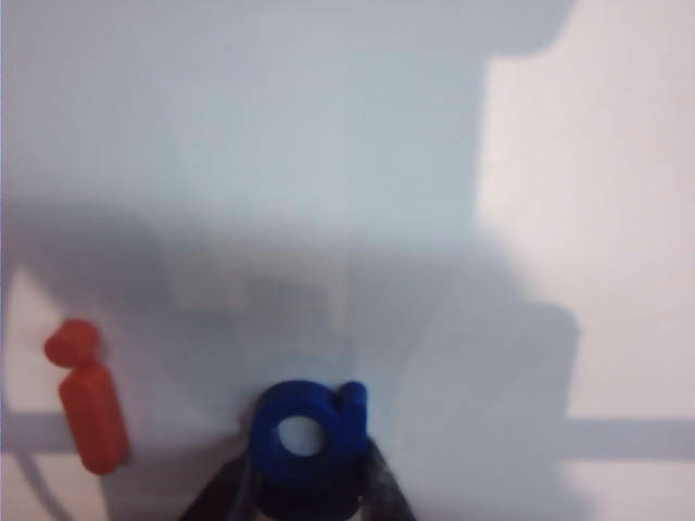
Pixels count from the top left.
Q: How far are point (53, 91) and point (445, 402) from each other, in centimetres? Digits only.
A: 8.5
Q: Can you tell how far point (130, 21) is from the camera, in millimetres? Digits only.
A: 71
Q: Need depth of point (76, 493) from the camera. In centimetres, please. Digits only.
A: 10.6
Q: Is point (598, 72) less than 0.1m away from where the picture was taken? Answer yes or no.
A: Yes.
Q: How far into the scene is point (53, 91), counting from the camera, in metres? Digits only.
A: 0.074
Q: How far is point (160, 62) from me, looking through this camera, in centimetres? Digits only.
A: 7.3
